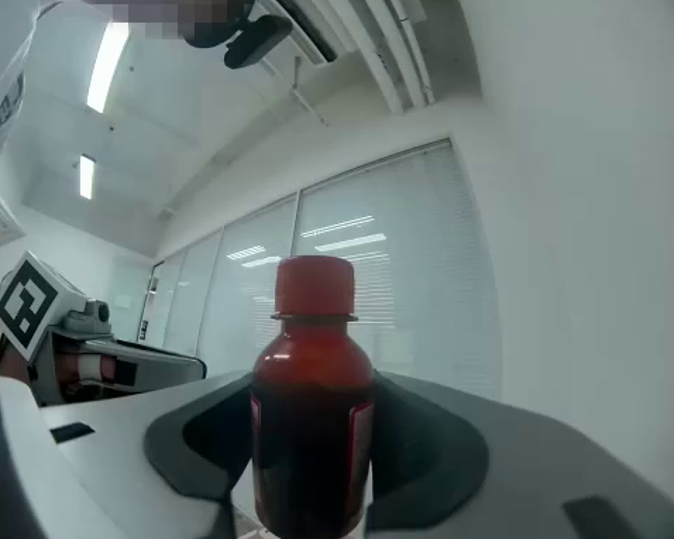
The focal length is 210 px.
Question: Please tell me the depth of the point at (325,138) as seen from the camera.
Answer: It's 149 centimeters away.

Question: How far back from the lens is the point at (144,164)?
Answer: 192 centimeters, roughly.

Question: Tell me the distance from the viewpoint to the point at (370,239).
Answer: Approximately 110 centimeters.

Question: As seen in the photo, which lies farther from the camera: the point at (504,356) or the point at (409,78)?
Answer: That's the point at (409,78).

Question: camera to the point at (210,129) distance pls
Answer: I'd estimate 175 centimeters.

